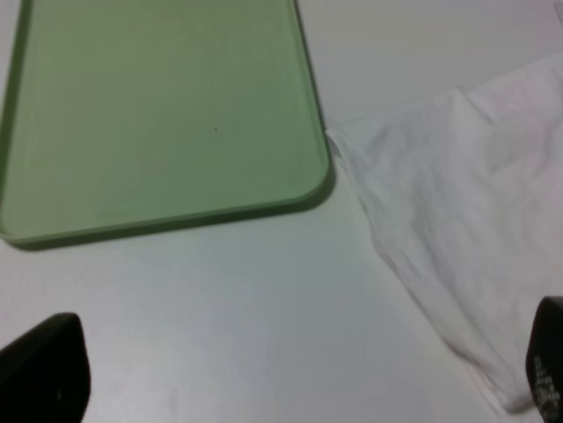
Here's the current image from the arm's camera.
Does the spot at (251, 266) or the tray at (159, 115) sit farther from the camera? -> the tray at (159, 115)
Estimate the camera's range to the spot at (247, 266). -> 37.6 cm
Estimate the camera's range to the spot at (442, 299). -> 35.9 cm
